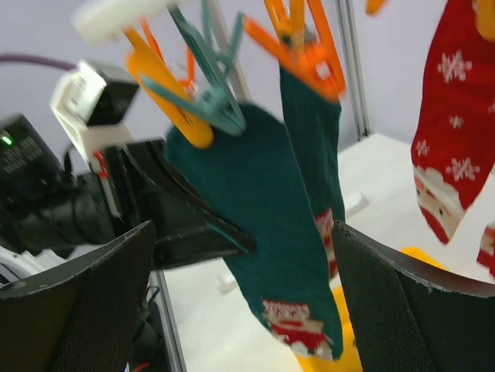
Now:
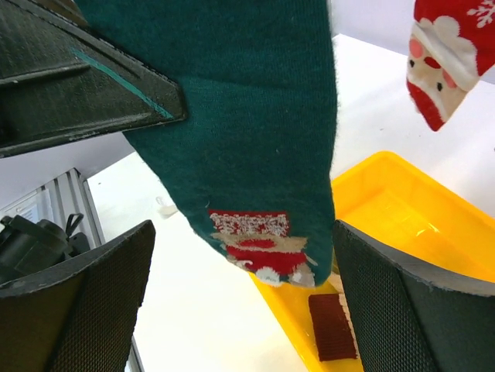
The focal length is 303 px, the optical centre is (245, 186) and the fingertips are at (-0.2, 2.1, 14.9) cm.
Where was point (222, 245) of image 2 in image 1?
[268, 322]
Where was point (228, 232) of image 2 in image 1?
[273, 314]
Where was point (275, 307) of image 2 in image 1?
out of view
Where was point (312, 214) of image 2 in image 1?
[324, 306]
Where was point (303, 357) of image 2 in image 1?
out of view
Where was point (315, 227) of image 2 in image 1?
[326, 314]
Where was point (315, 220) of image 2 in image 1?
[326, 310]
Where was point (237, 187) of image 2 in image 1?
[279, 288]
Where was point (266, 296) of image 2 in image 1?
[305, 368]
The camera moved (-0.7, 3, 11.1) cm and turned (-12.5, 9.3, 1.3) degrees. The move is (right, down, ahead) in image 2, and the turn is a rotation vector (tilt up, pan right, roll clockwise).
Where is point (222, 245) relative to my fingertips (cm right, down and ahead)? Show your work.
Same point in image 1: (268, 322)
Lens distortion: small
Without the rotation = (268, 322) rotated by (12.5, -9.3, -1.3) degrees = (221, 249)
Parallax in y = 249 - 245 = 4 px, too small to triangulate
Depth ≈ 17.4 cm
Right of the camera = (x - centre x) · depth / focal length = (222 - 245) · 17.4 / 303 = -1.3 cm
Down from the camera = (y - centre y) · depth / focal length = (245 - 186) · 17.4 / 303 = 3.4 cm
From the fingertips = (right, down, depth) - fingertips = (-1.3, 3.4, 17.4) - (-0.2, 2.1, 14.9) = (-1.1, 1.3, 2.5) cm
Would closing now pinch that exact spot? no
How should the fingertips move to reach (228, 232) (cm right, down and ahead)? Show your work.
Same point in image 1: (273, 314)
Lens distortion: small
Without the rotation = (273, 314) rotated by (12.5, -9.3, -1.3) degrees = (225, 241)
Parallax in y = 241 - 232 = 9 px, too small to triangulate
Depth ≈ 16.3 cm
Right of the camera = (x - centre x) · depth / focal length = (228 - 245) · 16.3 / 303 = -0.9 cm
Down from the camera = (y - centre y) · depth / focal length = (232 - 186) · 16.3 / 303 = 2.5 cm
From the fingertips = (right, down, depth) - fingertips = (-0.9, 2.5, 16.3) - (-0.2, 2.1, 14.9) = (-0.7, 0.4, 1.4) cm
Would closing now pinch that exact spot? maybe
